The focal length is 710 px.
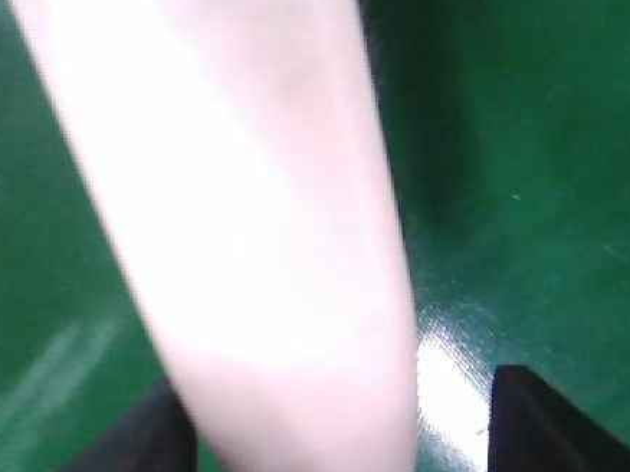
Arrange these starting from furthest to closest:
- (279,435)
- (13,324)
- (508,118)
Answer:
(13,324)
(508,118)
(279,435)

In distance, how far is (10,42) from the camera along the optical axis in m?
0.14

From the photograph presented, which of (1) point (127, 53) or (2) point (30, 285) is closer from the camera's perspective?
(1) point (127, 53)

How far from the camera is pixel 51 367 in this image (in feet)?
0.56

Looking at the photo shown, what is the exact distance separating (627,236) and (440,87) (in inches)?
2.12

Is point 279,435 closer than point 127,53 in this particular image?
No

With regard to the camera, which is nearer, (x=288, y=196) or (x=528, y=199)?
(x=288, y=196)

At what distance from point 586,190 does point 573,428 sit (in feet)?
0.23

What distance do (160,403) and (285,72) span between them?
51 millimetres

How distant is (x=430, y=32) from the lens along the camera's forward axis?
139mm

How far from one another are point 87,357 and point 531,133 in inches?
4.45

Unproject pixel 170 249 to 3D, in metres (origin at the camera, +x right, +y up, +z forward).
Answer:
(-0.019, -0.002, 0.094)

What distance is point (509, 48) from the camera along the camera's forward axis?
0.457ft

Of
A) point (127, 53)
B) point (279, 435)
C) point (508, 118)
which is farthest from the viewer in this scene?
point (508, 118)

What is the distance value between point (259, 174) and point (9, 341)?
106 millimetres

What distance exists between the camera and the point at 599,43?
5.46 inches

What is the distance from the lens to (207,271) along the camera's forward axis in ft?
0.31

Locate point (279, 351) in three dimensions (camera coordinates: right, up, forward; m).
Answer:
(-0.005, -0.016, 0.099)

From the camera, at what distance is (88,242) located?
15.8 cm

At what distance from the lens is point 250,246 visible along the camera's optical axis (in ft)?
0.31

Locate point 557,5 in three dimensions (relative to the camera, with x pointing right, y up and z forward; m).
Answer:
(0.046, 0.044, 0.136)

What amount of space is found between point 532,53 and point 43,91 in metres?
0.10

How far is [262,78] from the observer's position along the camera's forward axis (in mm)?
88
